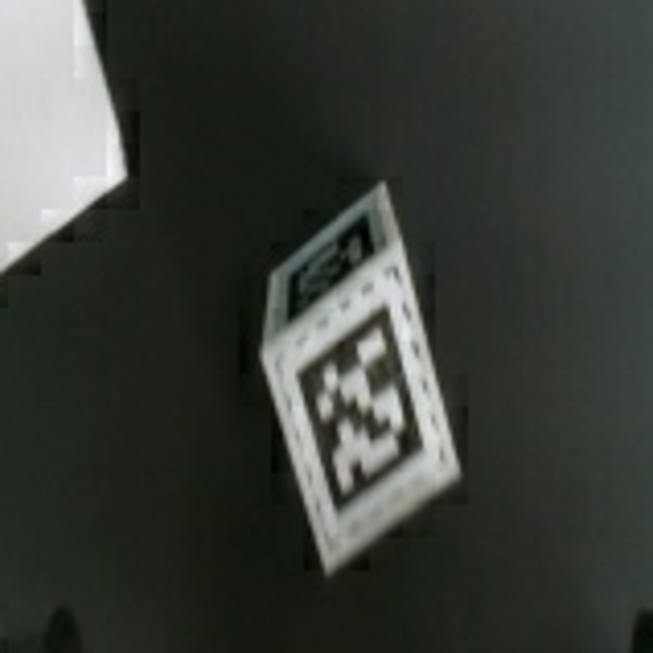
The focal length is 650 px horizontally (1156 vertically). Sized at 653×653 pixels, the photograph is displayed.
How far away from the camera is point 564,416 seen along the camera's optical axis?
0.534 feet

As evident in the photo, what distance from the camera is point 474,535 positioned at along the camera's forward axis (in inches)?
6.61

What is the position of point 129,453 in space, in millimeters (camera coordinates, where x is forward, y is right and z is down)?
(162, -50, 18)

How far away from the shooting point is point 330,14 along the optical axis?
145mm

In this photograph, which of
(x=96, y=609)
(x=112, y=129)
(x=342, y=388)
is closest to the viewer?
(x=342, y=388)

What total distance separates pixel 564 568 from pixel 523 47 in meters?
0.08

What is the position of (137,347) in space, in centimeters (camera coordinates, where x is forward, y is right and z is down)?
(15.7, -4.6, 0.3)

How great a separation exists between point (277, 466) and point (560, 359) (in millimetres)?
71

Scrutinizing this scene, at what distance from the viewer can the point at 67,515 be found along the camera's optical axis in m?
0.17

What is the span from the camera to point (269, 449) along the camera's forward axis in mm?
163

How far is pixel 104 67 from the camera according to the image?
0.15 m

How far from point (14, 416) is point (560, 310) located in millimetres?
135

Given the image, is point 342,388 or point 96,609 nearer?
point 342,388

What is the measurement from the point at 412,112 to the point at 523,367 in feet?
0.15

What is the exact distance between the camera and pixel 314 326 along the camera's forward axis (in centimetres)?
12.5

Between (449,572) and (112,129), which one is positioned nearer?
(112,129)

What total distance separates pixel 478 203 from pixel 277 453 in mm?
60

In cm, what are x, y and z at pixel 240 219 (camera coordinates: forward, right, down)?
(15.3, -2.0, -1.4)

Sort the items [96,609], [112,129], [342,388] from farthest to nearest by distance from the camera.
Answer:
[96,609]
[112,129]
[342,388]

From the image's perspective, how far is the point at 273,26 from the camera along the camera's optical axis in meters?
0.15

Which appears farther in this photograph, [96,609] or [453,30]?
[96,609]

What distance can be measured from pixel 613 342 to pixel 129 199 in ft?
0.39

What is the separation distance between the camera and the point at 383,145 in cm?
15.1
